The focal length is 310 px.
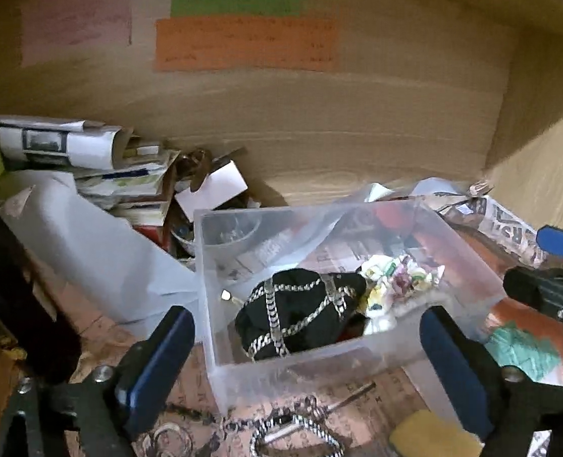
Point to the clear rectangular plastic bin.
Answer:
[288,369]

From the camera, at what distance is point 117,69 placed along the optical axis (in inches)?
10.91

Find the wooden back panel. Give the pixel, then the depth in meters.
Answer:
(357, 126), 0.385 meters

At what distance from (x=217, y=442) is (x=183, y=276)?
0.17 metres

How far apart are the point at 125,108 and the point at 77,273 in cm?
19.4

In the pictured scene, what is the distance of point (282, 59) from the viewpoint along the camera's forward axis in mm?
315

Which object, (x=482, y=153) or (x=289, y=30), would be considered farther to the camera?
(x=482, y=153)

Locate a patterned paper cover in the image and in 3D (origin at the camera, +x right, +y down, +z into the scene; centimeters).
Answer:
[198,385], at (-6.9, 12.6, 22.3)

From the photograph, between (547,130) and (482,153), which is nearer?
(547,130)

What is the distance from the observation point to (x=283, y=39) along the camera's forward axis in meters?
0.30

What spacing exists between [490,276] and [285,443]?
228 mm

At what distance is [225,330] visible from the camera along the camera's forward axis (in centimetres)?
25.7

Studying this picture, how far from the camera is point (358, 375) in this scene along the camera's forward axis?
223mm

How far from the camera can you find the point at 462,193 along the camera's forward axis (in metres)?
0.48

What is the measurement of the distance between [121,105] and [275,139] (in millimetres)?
194

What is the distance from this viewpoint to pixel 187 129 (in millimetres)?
340

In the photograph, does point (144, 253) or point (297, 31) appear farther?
point (297, 31)

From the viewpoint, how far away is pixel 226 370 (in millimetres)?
158

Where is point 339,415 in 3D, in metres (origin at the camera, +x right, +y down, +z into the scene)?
(0.041, 0.143, 0.204)

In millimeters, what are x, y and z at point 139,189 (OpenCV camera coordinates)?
(-121, -32, 242)
